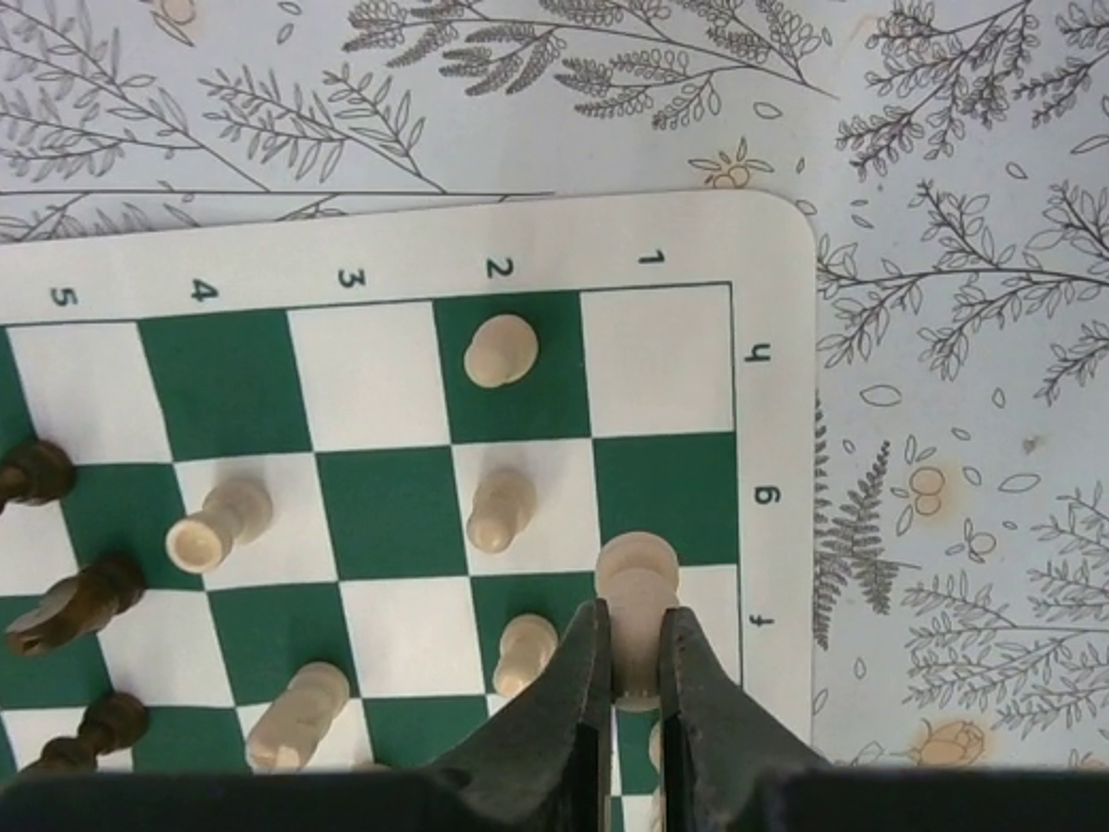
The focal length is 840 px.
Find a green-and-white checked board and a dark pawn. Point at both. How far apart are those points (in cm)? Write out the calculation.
Green-and-white checked board: pixel (286, 356), depth ≈ 21.2 cm
Dark pawn: pixel (35, 473), depth ≈ 21.3 cm
Gap across the image ≈ 7.2 cm
Depth gap = 21.3 - 21.2 = 0.1 cm
Straight-line distance = √(gap across the image² + depth gap²) = √(7.2² + 0.1²) = 7.2 cm
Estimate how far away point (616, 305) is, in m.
0.207
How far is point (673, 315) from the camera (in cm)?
20.8
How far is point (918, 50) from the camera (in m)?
0.188
